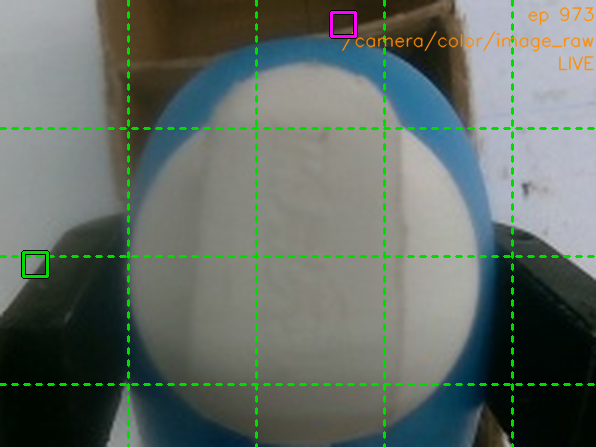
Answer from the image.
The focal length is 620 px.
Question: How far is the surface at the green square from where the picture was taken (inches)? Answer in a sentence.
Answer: The depth is 13.2 inches.

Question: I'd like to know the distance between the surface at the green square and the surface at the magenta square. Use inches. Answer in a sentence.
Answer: I'd say 8.5 inches.

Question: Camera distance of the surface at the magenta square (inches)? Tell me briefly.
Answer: Roughly 13.2 inches from the viewpoint.

